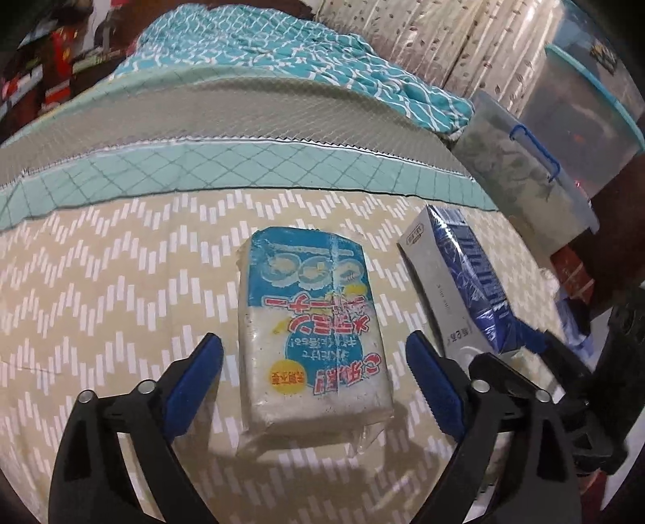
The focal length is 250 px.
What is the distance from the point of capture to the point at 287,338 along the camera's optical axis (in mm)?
100

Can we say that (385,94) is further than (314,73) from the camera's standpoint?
Yes

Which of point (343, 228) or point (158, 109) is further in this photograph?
point (158, 109)

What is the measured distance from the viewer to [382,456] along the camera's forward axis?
110 mm

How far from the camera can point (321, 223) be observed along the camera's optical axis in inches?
7.44

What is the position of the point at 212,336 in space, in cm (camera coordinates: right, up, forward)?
(-4.8, -3.0, 10.5)

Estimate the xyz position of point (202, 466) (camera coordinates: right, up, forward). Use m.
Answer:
(-0.056, -0.095, 0.083)

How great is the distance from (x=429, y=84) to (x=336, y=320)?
1.580 meters

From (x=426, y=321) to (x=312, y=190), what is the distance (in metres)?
0.145

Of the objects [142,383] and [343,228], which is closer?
[142,383]

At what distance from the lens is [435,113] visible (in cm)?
56.4

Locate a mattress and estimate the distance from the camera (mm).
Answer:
(242, 169), 200 mm

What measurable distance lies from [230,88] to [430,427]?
1.672ft

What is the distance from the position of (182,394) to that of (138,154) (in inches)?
8.94

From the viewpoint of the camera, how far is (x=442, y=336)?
0.166 metres

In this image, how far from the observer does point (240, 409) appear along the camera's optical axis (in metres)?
0.106

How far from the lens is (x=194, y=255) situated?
14.1 cm

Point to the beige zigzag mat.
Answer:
(101, 282)

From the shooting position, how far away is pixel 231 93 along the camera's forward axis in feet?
1.021

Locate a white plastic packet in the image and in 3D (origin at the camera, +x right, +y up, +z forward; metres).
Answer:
[310,290], at (-0.003, -0.009, 0.115)
